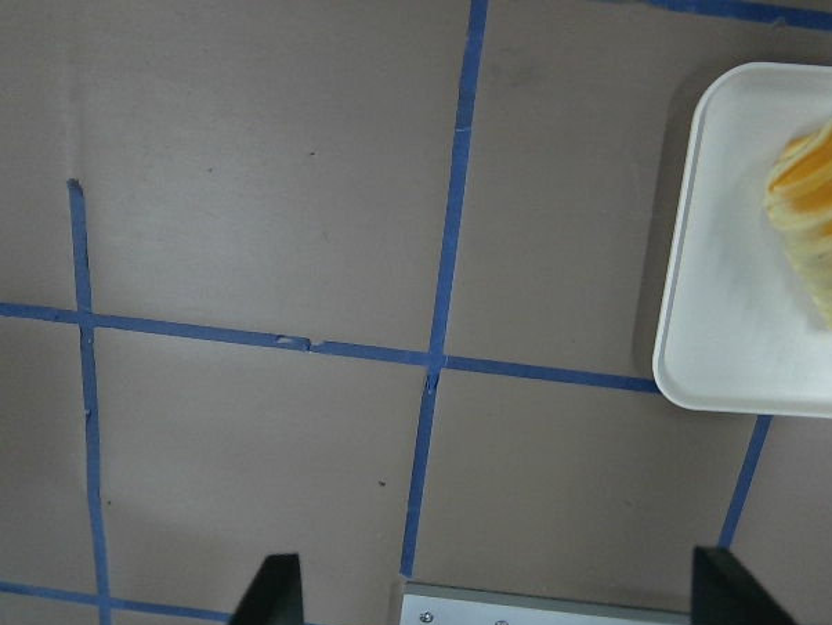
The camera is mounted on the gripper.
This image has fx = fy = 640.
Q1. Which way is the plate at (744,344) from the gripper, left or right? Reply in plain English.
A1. Right, that's it.

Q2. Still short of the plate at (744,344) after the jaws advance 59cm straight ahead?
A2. no

